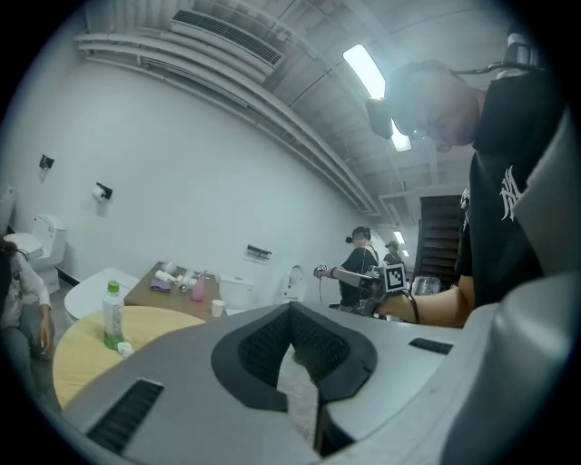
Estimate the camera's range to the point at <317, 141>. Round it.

1.5 metres

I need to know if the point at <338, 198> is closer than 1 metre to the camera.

no

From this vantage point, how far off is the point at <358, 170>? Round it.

2.2 metres

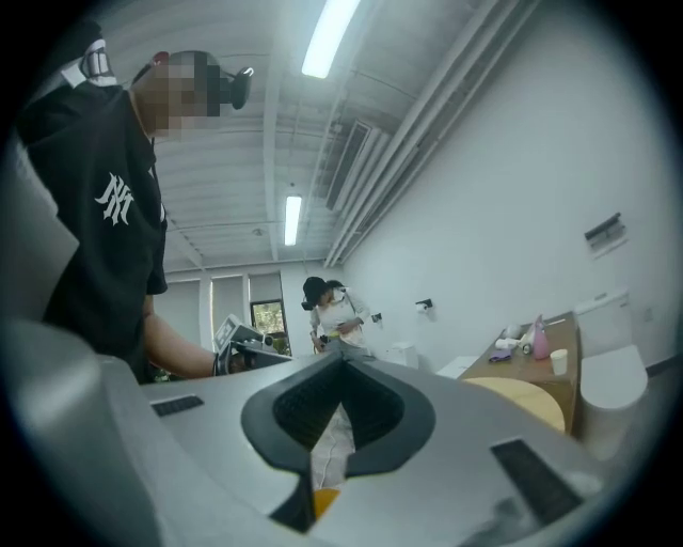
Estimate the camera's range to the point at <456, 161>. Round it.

1.3 metres

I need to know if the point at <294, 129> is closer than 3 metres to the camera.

yes

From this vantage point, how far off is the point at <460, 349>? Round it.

1.4 metres

